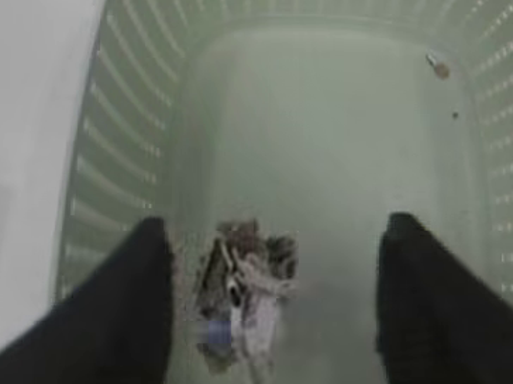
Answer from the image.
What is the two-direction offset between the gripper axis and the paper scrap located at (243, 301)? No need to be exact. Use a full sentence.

The sideways and vertical offset from the gripper's axis to the paper scrap located at (243, 301) is 0.01 m to the left and 0.11 m down.

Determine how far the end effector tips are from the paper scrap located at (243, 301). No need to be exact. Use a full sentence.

From the fingertips, the distance to the paper scrap located at (243, 301) comes to 0.15 m.

